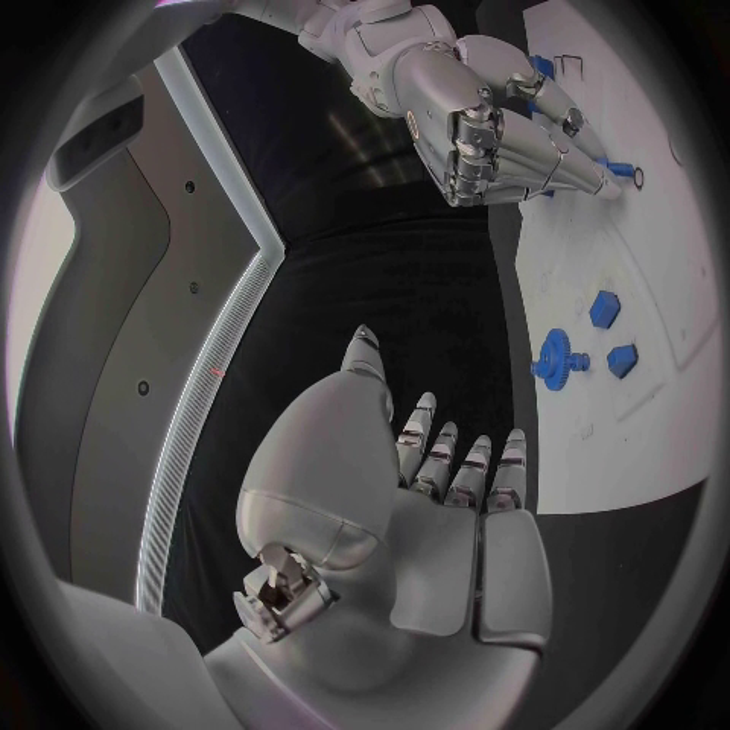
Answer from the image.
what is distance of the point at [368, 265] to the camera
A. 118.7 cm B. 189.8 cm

A

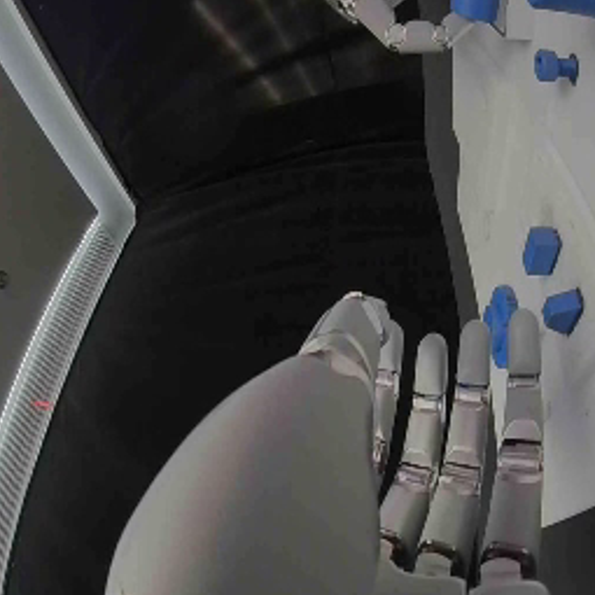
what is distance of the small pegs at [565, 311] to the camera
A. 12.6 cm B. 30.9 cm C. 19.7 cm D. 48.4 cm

A

